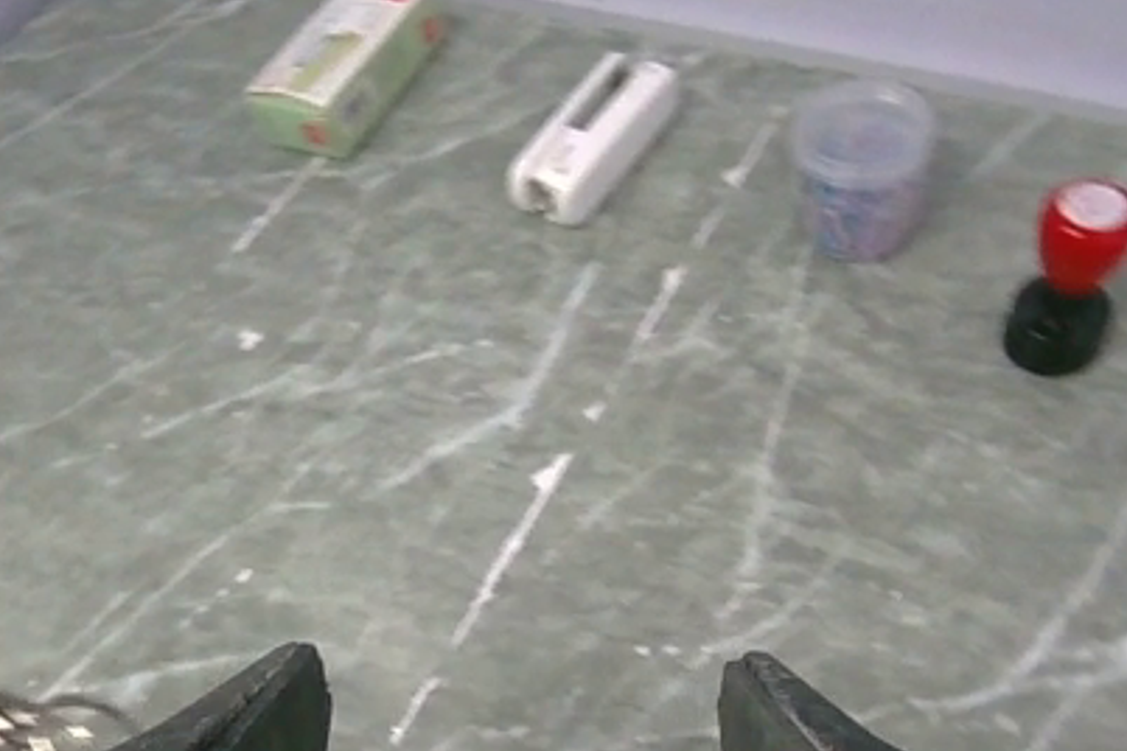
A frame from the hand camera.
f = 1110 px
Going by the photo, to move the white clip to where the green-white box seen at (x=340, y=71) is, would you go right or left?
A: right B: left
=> B: left
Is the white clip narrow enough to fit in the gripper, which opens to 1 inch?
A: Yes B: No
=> B: No
